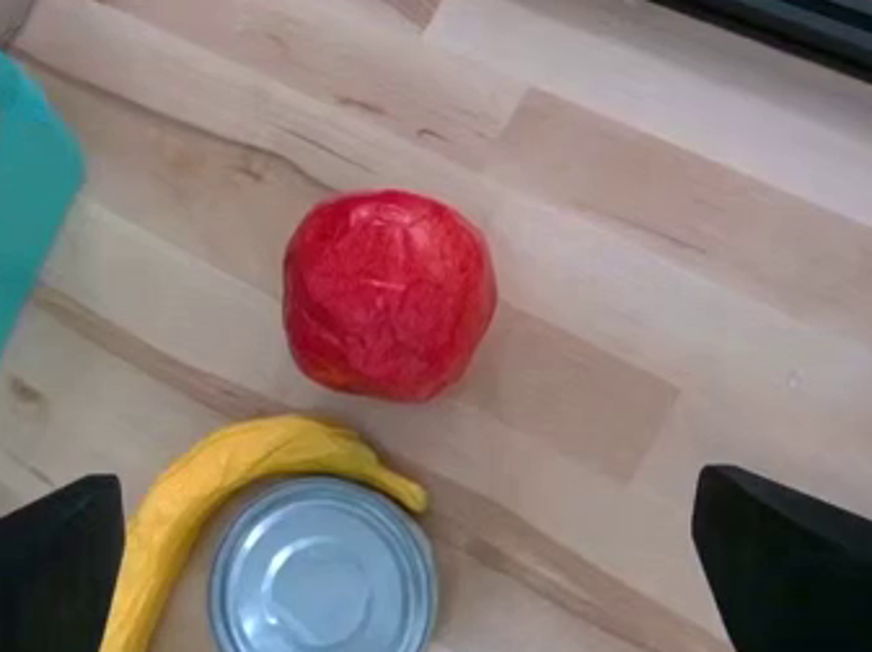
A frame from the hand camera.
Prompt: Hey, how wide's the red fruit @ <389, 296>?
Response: Side to side, the width of the red fruit @ <389, 296> is about 74 mm.

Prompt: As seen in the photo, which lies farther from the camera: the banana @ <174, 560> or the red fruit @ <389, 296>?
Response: Looking at the banana @ <174, 560> and the red fruit @ <389, 296>, the one further back is the banana.

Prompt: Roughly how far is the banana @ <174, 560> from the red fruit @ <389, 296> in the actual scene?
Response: The real-world distance between the banana @ <174, 560> and the red fruit @ <389, 296> is approximately 138 mm.

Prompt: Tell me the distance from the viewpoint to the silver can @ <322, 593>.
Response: The silver can @ <322, 593> lies at roughly 311 mm from the camera.

